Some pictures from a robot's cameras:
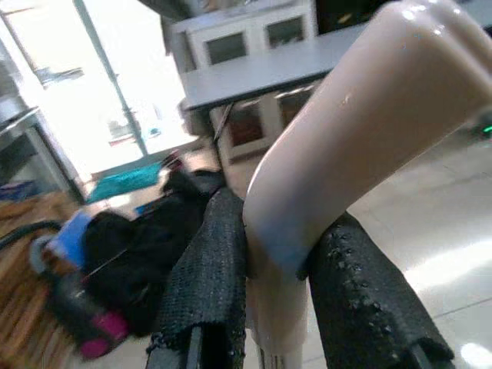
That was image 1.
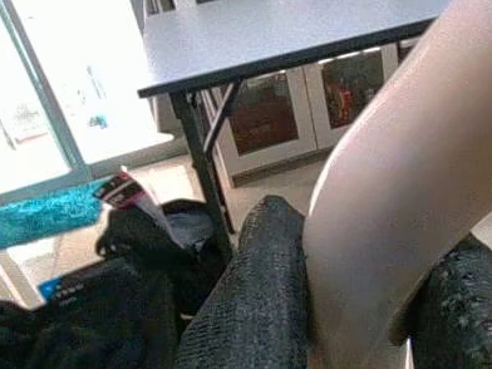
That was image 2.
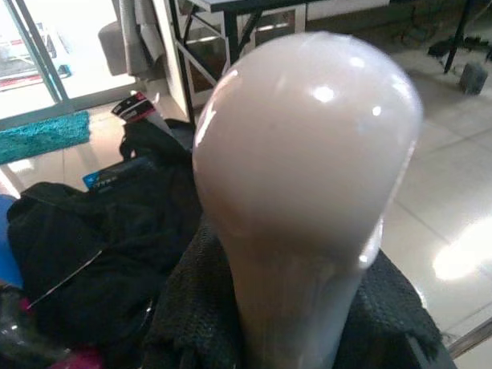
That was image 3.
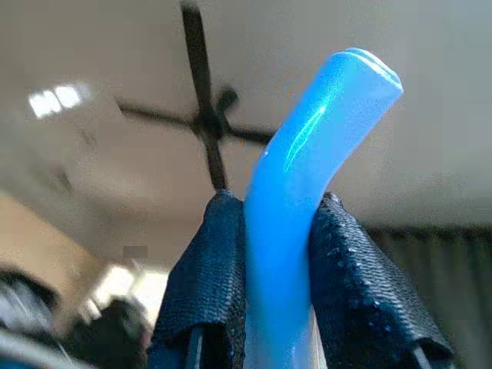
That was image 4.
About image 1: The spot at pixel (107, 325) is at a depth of 100.9 centimetres.
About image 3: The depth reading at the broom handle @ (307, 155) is 5.3 centimetres.
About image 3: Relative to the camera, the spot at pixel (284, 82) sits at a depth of 5.5 centimetres.
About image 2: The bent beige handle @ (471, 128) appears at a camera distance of 5.8 centimetres.
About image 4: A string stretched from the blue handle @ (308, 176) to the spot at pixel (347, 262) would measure 2.5 centimetres.
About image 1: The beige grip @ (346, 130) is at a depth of 6.2 centimetres.
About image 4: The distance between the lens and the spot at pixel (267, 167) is 8.2 centimetres.
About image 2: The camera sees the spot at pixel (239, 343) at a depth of 5.9 centimetres.
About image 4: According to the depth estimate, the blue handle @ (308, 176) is 8.1 centimetres from the camera.
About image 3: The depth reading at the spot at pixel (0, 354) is 57.1 centimetres.
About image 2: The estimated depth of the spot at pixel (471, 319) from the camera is 6.1 centimetres.
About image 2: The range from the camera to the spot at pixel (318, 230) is 7.5 centimetres.
